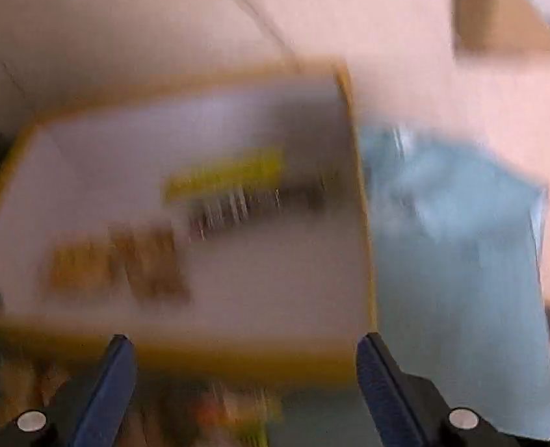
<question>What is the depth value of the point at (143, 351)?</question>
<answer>21.0 centimetres.</answer>
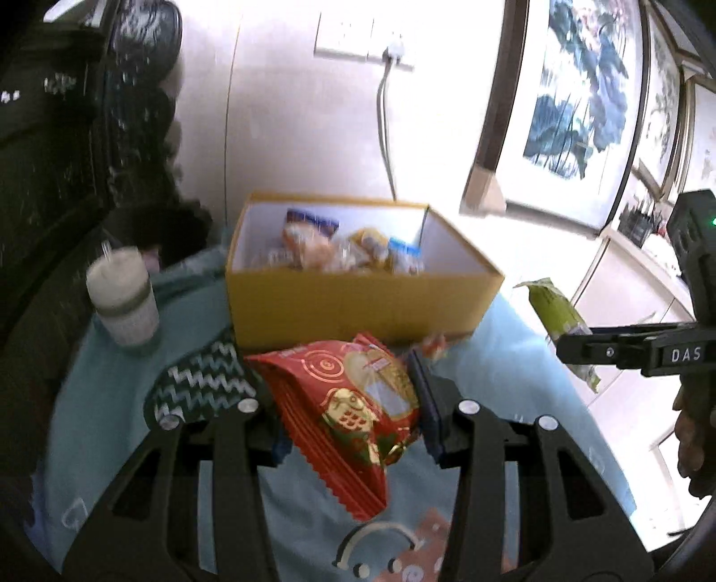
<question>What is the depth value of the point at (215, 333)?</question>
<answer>31.5 centimetres.</answer>
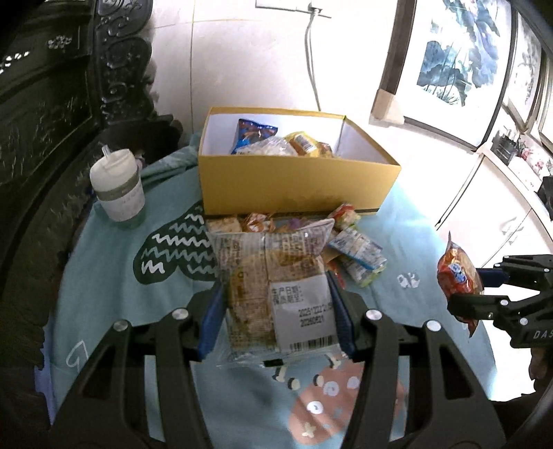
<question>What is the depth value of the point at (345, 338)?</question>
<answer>7.1 centimetres.</answer>
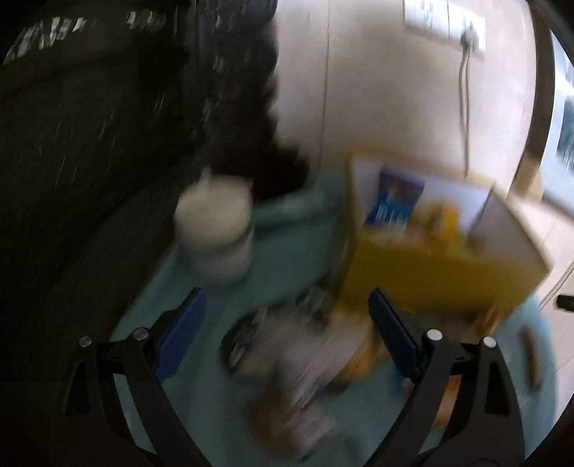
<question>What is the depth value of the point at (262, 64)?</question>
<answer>25.7 centimetres.</answer>
